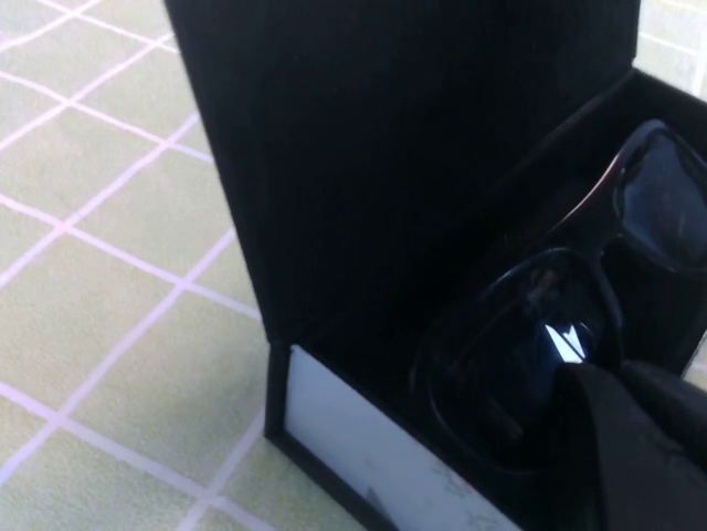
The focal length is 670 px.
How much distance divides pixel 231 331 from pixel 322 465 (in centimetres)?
4.6

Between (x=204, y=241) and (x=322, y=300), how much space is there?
0.239 feet

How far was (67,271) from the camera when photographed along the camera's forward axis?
7.14 inches

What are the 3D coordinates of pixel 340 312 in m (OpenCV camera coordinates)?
(-0.002, 0.007, 0.141)

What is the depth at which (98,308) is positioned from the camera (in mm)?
175

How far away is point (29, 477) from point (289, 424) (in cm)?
5.6

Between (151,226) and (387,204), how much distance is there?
88 millimetres

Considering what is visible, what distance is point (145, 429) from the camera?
154mm

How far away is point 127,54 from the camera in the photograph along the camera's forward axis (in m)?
0.25

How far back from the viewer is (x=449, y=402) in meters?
0.14

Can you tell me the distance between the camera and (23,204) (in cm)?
19.6

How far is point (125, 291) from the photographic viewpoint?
0.589ft

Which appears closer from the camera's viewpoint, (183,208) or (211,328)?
(211,328)

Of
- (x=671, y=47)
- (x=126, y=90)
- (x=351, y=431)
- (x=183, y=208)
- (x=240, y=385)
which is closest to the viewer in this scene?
(x=351, y=431)

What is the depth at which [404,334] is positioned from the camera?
166mm

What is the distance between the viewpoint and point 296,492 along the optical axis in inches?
5.85

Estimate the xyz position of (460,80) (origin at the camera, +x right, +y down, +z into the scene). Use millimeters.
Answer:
(23, -42, 140)

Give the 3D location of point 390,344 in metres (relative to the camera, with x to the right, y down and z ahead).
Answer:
(0.010, 0.016, 0.163)

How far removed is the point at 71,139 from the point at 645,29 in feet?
0.87

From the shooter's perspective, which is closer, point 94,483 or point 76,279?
point 94,483

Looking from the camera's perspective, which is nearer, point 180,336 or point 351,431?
point 351,431

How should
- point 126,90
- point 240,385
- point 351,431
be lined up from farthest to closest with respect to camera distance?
point 126,90 > point 240,385 > point 351,431

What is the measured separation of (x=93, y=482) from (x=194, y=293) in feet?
0.18
